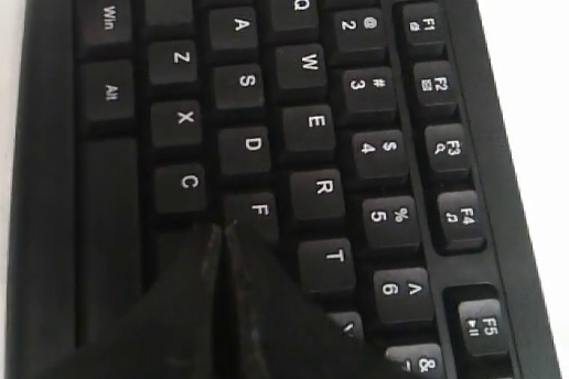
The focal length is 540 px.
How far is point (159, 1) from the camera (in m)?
0.163
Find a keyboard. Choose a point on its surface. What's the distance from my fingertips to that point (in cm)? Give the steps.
Where the fingertips would meet: at (222, 291), depth ≈ 12.0 cm
Keyboard: at (268, 64), depth ≈ 15.9 cm
Forward = object depth - fingertip depth = 15.9 - 12.0 = 3.9 cm
Right of the fingertips ≈ 1.4 cm
Down from the fingertips ≈ -5.6 cm
Distance = sqrt(forward^2 + right^2 + down^2) = sqrt(3.9^2 + 1.4^2 + (-5.6)^2) = 7.0 cm
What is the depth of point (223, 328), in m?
0.103
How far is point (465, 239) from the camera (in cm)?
14.3
